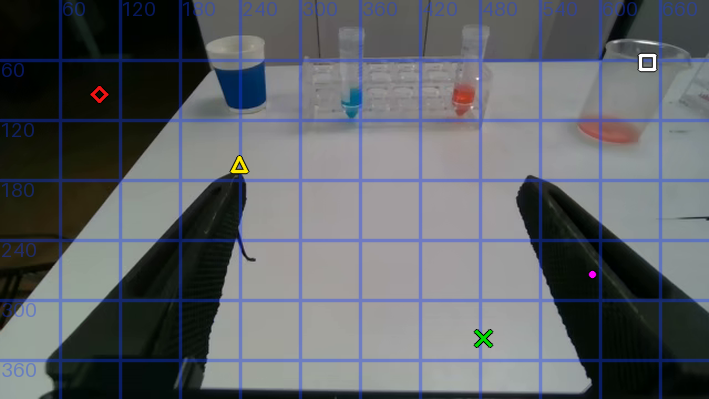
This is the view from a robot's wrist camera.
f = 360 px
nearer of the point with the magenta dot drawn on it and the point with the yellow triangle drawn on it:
the point with the magenta dot drawn on it
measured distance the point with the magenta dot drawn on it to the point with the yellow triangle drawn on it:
0.395m
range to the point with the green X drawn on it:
0.258m
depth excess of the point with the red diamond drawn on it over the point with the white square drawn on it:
2.073m
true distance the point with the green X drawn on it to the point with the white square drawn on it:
0.354m
